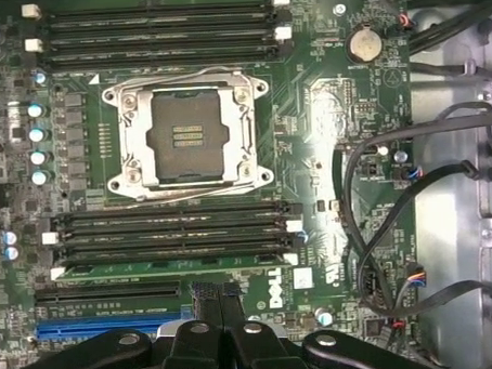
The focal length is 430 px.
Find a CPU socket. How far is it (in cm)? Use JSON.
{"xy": [186, 127], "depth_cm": 26.8}
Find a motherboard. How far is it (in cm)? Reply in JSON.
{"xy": [137, 146], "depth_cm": 26.3}
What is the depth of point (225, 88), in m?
0.266
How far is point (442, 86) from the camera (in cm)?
28.8
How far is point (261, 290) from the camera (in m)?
0.275
